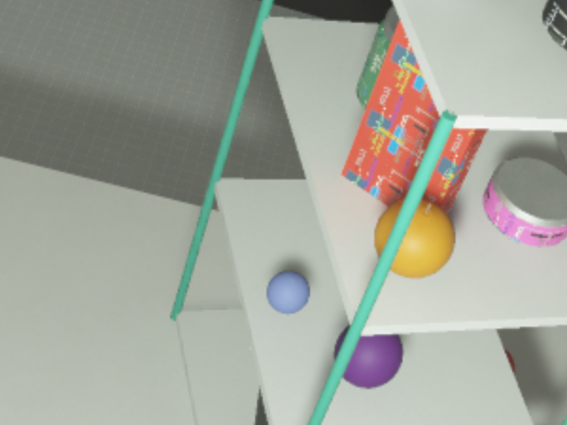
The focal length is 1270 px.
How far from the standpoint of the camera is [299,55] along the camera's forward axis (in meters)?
1.213

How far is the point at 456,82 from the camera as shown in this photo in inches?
34.08

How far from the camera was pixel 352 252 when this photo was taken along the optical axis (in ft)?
3.455

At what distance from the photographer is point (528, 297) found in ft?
3.487

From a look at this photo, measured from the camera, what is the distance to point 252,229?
1.363m
